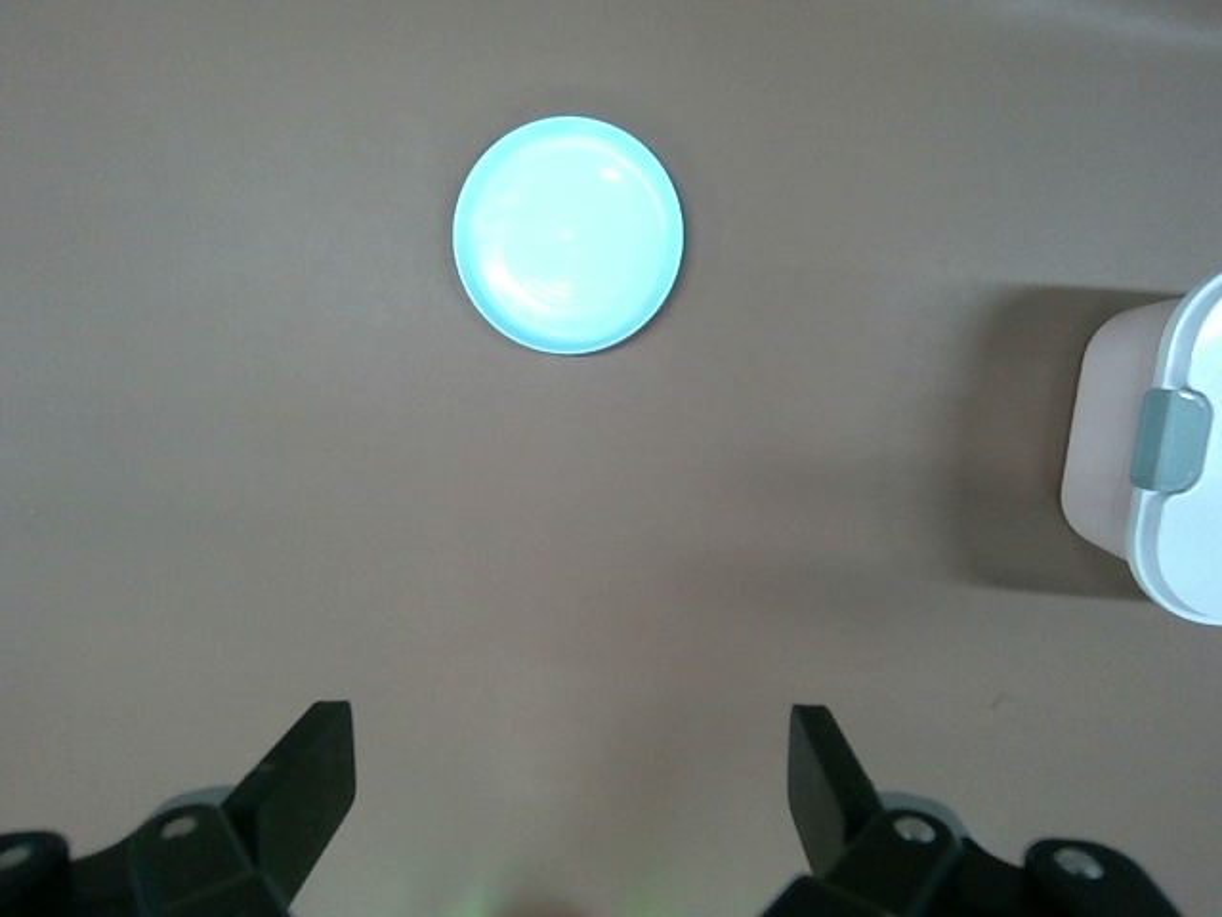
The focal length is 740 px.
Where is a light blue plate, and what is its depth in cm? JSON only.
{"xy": [566, 214], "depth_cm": 60.3}
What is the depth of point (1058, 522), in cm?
63.1
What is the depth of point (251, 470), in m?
0.65
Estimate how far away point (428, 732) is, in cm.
67.9
